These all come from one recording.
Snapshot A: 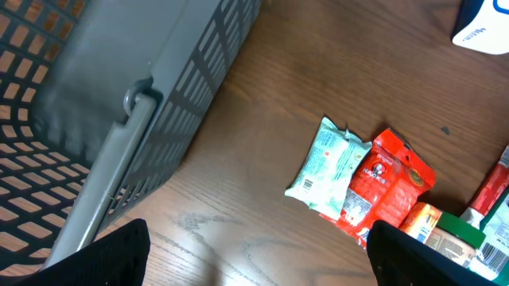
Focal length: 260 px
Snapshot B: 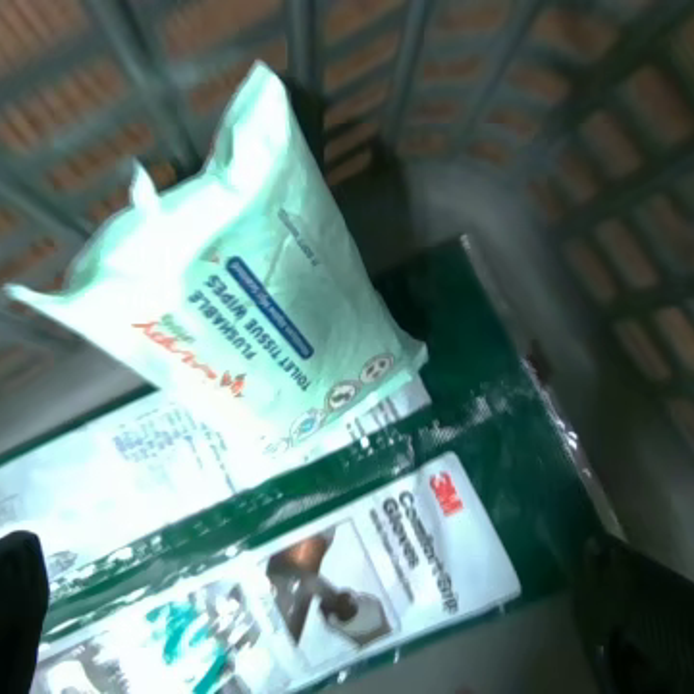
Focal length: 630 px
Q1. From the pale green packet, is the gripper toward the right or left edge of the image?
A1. right

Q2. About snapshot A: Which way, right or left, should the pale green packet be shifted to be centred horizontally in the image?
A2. left

